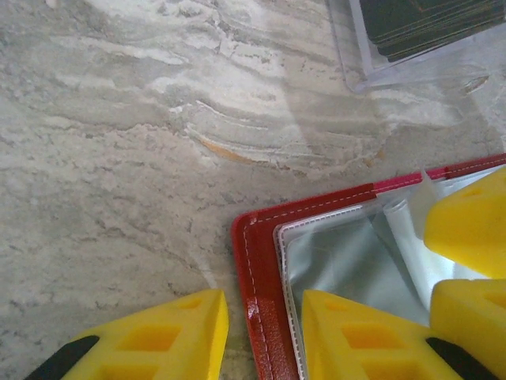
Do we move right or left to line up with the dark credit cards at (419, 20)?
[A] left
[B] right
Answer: B
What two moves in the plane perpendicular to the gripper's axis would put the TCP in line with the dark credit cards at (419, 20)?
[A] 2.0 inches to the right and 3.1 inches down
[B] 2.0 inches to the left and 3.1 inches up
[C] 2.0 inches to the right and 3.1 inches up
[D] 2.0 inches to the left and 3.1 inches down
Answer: C
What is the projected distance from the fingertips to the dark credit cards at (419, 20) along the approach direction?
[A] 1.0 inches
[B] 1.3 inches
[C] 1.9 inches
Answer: C
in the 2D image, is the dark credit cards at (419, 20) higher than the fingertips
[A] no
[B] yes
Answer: B
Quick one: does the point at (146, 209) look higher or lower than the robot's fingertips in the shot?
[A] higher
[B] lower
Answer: A
